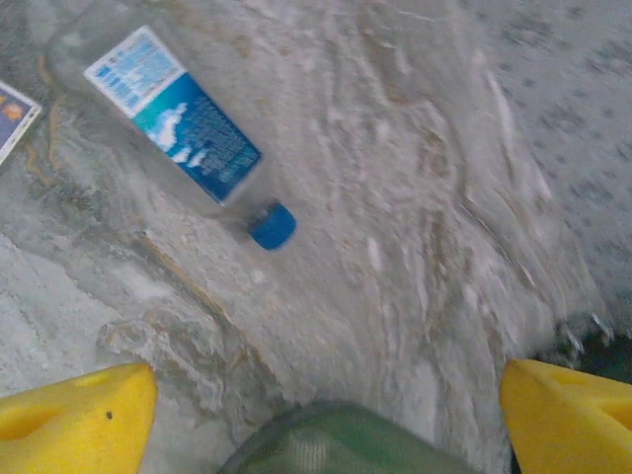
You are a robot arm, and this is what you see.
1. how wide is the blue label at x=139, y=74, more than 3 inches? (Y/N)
N
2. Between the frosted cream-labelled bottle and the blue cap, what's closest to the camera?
frosted cream-labelled bottle
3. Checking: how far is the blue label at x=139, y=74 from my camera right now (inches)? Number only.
7.6
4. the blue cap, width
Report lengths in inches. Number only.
1.2
